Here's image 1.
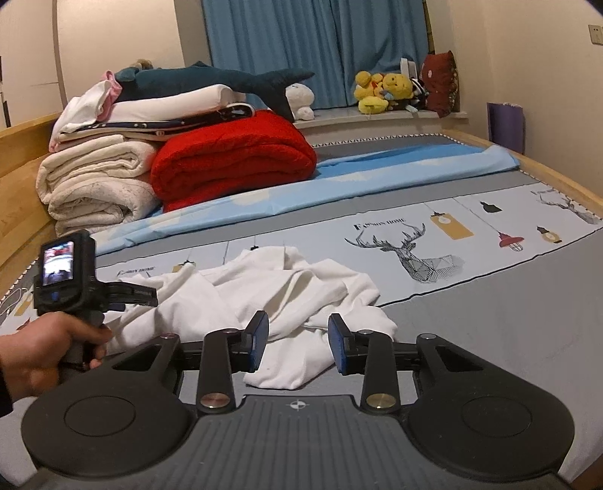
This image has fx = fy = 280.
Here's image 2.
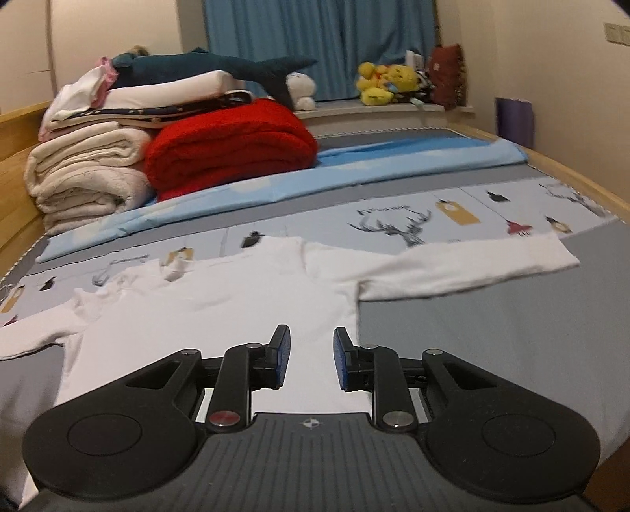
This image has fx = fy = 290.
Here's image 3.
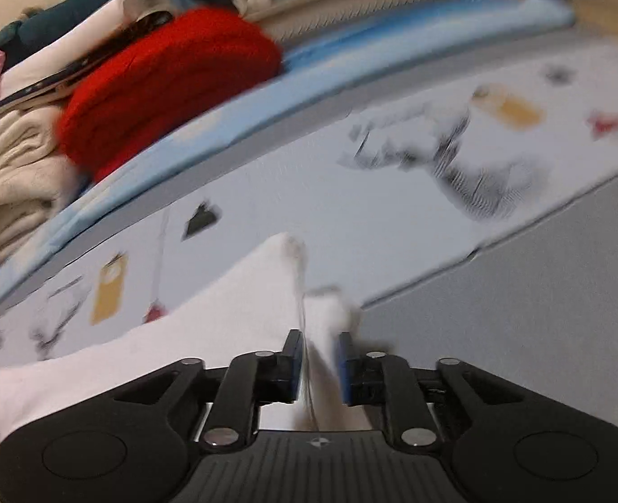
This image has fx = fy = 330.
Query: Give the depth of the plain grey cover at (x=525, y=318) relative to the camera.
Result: around 210 mm
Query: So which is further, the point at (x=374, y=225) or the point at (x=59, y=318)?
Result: the point at (x=59, y=318)
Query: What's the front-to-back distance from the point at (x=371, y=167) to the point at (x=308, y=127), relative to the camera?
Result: around 131 mm
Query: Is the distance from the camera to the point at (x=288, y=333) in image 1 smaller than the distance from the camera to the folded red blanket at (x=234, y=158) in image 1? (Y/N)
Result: Y
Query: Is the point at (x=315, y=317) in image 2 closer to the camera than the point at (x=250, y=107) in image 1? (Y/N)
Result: Y
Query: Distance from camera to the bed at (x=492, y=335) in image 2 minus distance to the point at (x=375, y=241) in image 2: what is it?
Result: around -227 mm
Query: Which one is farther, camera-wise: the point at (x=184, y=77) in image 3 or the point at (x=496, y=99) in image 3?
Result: the point at (x=184, y=77) in image 3
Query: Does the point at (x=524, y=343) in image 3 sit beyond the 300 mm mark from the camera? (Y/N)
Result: N
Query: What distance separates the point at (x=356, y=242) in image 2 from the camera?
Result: around 557 mm
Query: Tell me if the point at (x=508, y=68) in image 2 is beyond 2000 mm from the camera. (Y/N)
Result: N
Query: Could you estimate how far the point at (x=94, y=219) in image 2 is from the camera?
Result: around 862 mm
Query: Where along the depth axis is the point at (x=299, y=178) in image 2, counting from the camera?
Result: around 862 mm
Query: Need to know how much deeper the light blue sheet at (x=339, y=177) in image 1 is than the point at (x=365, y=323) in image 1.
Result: around 546 mm
